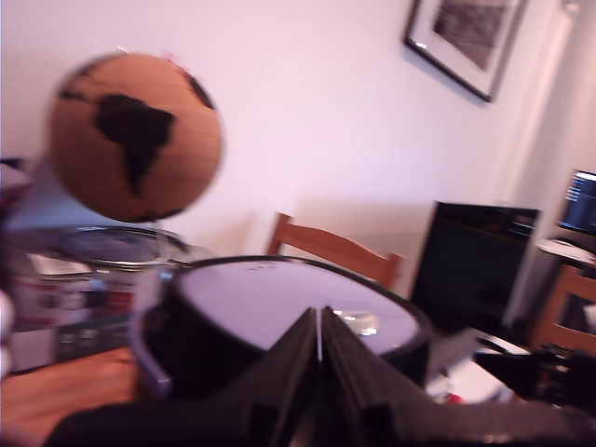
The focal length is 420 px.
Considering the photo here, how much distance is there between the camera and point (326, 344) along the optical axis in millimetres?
109

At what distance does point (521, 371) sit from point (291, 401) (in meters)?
0.497

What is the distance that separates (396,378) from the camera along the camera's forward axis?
87 mm

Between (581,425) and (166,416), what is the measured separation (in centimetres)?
5.3

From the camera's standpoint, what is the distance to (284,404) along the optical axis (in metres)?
0.079

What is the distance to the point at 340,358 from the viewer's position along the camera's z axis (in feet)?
0.315

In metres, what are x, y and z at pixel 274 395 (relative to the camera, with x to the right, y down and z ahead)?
(-0.005, 0.034, 0.082)

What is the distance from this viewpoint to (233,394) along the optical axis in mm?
82

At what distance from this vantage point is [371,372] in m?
0.089

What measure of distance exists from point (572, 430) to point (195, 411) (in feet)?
0.157

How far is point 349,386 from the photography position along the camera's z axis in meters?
0.085

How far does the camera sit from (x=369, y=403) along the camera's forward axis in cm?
7.6

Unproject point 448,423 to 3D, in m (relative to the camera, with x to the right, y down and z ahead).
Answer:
(0.018, 0.025, 0.053)

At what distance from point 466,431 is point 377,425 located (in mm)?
14
